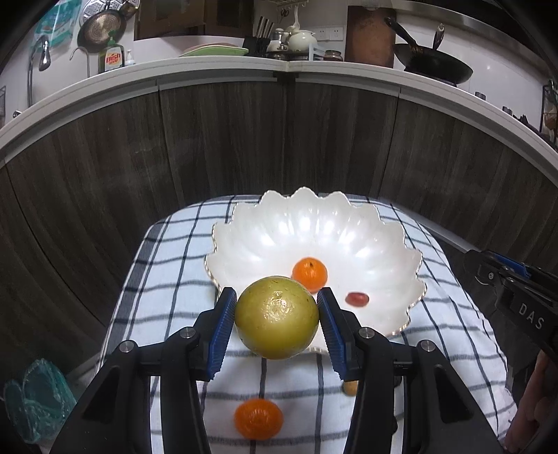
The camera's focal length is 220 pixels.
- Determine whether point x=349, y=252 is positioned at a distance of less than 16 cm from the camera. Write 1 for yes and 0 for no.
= 0
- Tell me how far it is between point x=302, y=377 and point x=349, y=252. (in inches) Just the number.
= 8.3
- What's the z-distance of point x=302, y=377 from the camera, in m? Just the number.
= 0.195
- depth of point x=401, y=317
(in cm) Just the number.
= 19.0
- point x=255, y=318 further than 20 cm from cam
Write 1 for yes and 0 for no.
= 0
